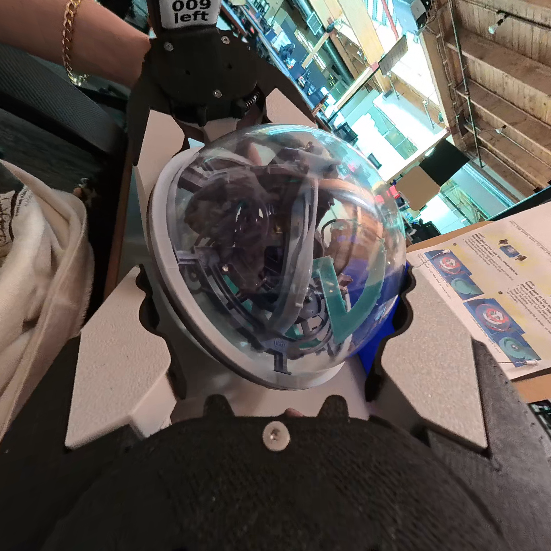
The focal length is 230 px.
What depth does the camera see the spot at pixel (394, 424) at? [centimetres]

6.5 cm

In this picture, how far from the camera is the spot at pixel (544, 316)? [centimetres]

41.2 cm

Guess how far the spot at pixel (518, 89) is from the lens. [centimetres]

411.9 cm

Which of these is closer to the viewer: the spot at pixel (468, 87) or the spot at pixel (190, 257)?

the spot at pixel (190, 257)

